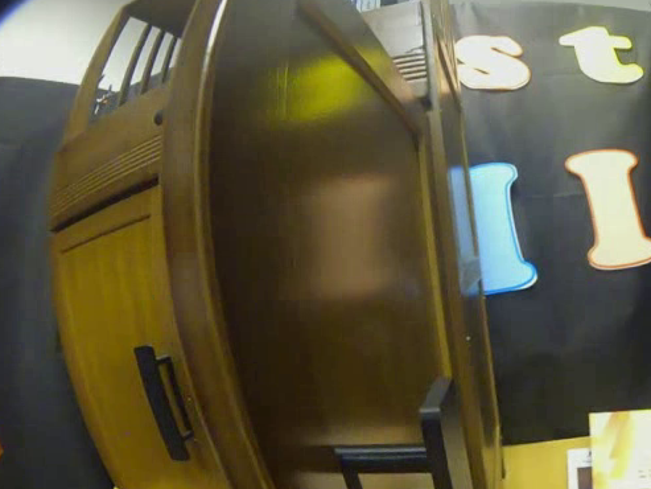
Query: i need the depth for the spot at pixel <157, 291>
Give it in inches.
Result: 17.7 inches
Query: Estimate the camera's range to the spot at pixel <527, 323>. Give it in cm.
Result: 81.9 centimeters
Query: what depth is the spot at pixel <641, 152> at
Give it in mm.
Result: 790 millimeters
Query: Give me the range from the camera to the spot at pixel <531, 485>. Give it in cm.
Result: 52.6 centimeters
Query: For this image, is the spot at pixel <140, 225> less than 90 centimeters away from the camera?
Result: Yes
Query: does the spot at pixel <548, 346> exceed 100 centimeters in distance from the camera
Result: No
